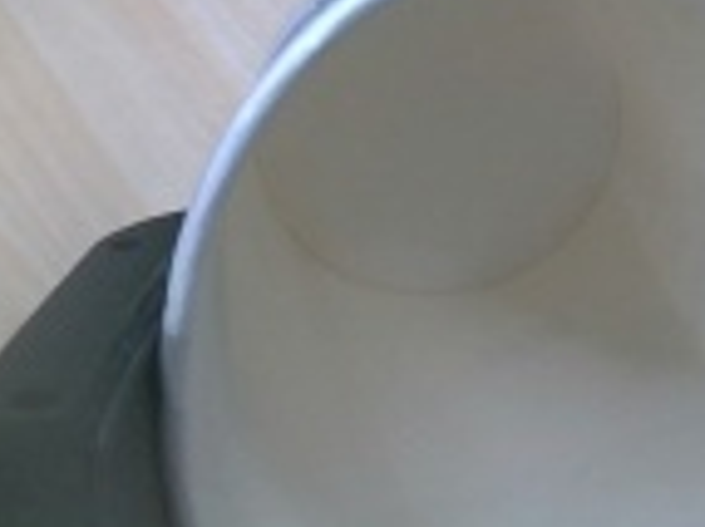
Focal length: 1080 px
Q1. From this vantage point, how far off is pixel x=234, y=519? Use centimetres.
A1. 8.6 cm

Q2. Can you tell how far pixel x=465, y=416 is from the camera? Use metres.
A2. 0.127 m

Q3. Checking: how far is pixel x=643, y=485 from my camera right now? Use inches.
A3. 4.2 in

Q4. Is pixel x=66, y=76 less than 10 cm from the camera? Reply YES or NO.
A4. NO

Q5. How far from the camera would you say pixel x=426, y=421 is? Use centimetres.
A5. 12.4 cm

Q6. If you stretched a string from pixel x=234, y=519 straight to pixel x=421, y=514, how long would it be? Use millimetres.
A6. 25 mm

